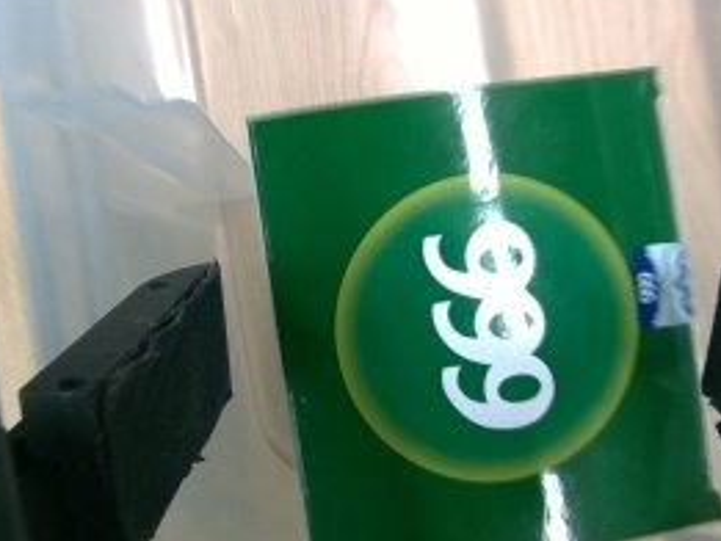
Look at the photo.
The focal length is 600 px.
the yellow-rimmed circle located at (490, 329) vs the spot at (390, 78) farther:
spot at (390, 78)
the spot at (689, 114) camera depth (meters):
0.194
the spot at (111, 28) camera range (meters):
0.190
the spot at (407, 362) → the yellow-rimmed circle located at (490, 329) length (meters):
0.013
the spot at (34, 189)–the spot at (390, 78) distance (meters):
0.113
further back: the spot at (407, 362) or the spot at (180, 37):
spot at (180, 37)
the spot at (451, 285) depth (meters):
0.086
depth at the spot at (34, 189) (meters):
0.187
